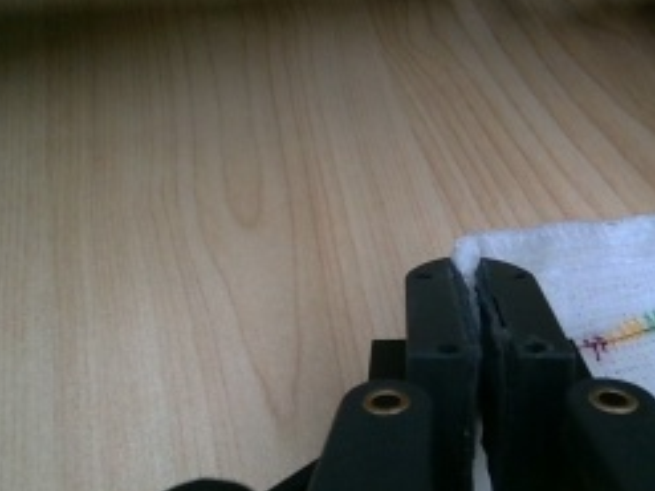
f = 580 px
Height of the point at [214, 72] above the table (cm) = 0.0
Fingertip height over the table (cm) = 2.1
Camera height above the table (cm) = 11.9
